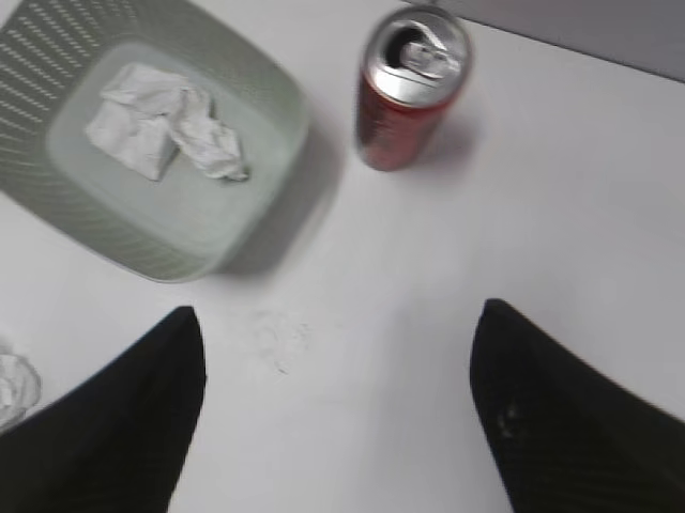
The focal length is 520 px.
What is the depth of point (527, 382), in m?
0.093
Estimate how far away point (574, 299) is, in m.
0.383
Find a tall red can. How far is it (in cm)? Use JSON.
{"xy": [417, 56], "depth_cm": 25.9}
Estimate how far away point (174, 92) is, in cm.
39.2
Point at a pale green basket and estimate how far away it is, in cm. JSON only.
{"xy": [177, 229], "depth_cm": 39.2}
